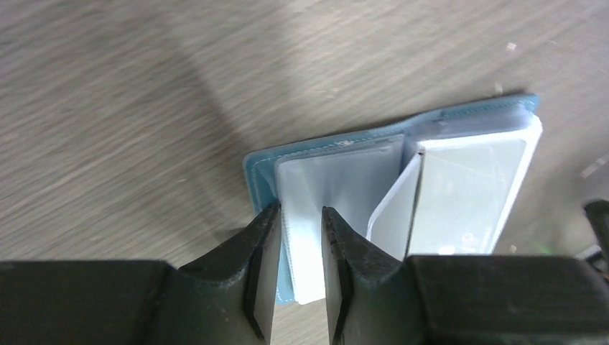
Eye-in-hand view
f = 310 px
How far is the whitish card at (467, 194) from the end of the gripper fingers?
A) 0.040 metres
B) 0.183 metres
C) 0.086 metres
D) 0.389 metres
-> C)
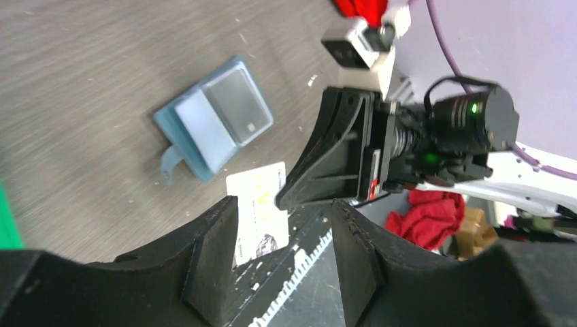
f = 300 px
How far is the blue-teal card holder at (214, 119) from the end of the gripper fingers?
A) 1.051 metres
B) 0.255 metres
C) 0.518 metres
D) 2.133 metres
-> B)
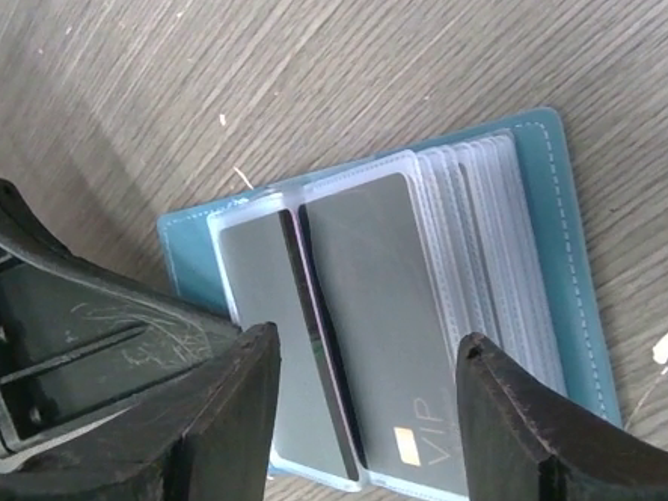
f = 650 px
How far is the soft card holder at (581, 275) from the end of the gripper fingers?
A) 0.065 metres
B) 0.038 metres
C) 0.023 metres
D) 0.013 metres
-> A)
